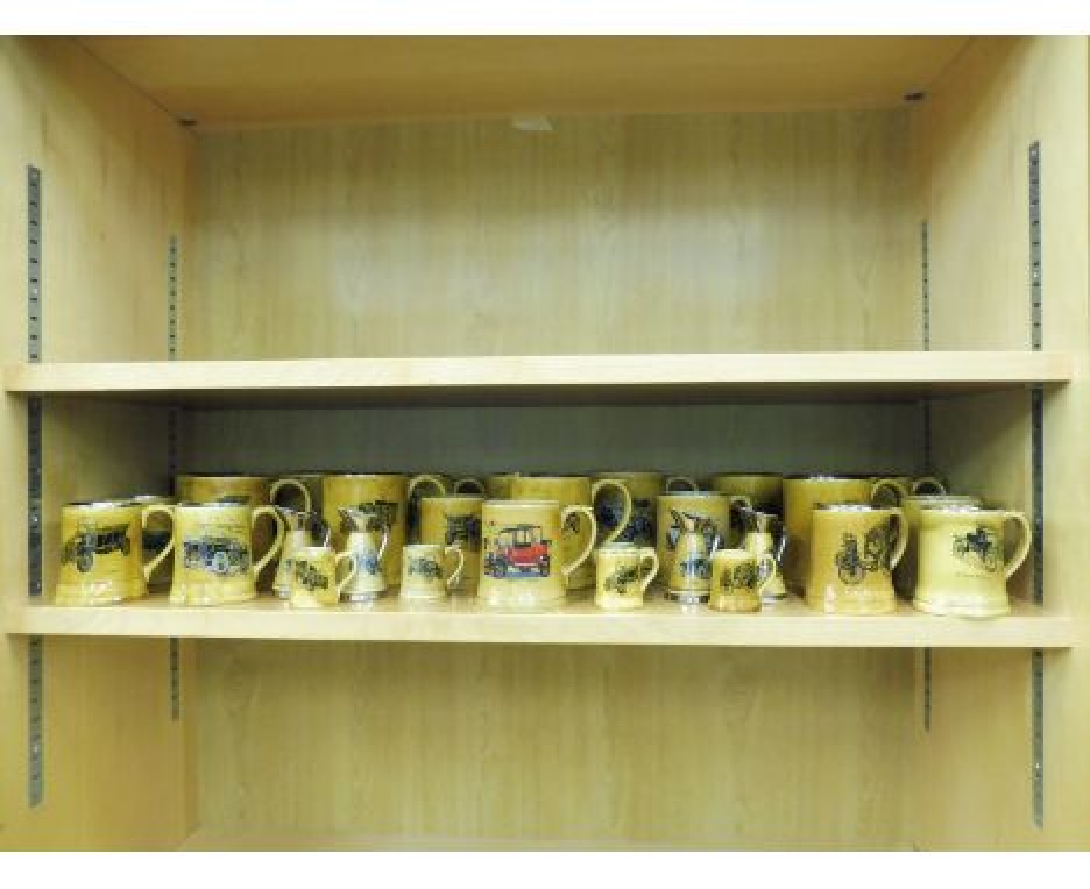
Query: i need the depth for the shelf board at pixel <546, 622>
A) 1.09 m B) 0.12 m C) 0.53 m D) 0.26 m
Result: A)
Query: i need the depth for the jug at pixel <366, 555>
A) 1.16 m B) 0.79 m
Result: A)
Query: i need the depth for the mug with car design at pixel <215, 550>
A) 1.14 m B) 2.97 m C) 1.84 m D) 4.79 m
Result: A)
